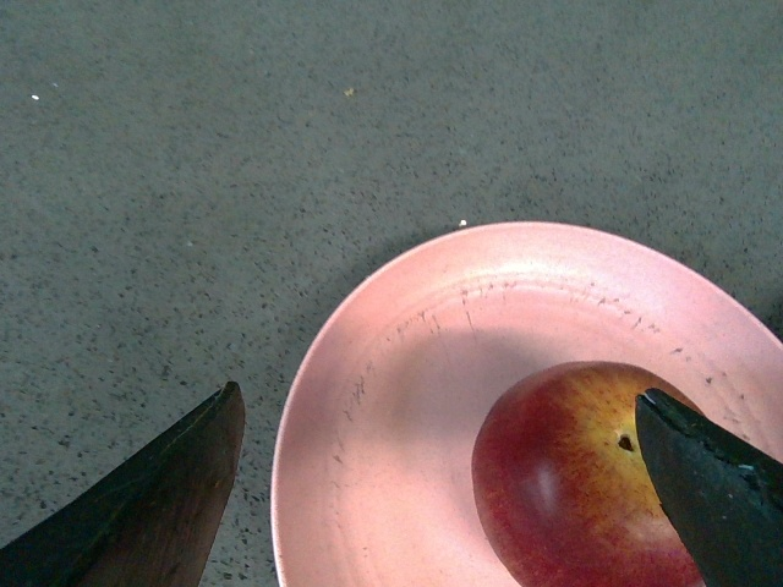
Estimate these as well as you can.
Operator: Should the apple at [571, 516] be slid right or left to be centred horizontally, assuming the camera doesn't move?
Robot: left
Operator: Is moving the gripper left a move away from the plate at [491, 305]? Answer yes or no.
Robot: yes
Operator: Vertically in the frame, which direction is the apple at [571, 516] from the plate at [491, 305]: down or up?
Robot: down
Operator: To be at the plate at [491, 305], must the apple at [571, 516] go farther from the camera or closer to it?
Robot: farther
